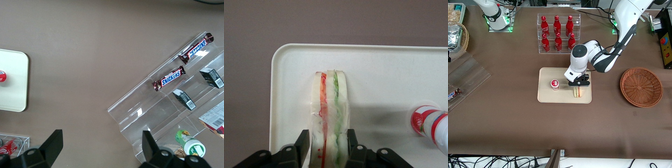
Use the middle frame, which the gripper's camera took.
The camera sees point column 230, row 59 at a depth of 24.0 centimetres.
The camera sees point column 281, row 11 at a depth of 23.3 centimetres.
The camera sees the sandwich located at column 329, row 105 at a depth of 14.8 centimetres.
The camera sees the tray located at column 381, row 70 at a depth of 22.2 centimetres.
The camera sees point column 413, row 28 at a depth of 22.1 centimetres.
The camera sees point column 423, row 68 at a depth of 21.8 centimetres.
